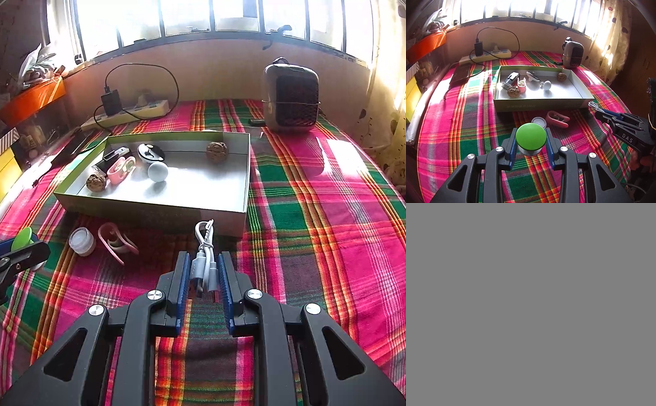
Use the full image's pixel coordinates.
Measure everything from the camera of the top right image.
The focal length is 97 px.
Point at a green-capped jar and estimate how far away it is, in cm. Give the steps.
Pixel: (530, 137)
Edge pixels: (515, 136), (546, 136)
Span in the image = 546 - 515 = 31 px
Actual span ≈ 3.3 cm
Distance from the camera = focal length × actual span / span in the image = 97 × 3.3 / 31 = 10.3 cm
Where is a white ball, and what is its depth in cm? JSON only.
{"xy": [547, 85], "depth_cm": 24.6}
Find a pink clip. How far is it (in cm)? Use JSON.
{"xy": [557, 119], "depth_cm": 18.6}
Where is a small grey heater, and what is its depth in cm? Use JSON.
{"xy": [573, 53], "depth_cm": 34.9}
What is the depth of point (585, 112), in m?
0.223
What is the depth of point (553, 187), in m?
0.106
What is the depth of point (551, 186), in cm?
10.8
